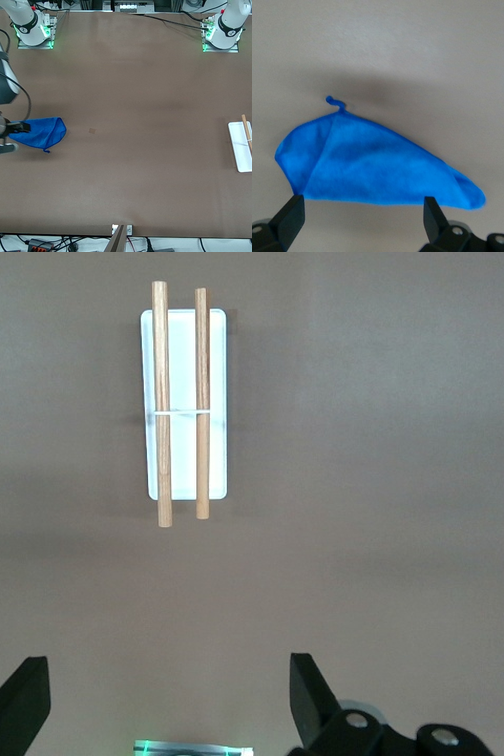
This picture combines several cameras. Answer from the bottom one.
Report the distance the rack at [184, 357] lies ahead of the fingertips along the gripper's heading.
13.6 inches
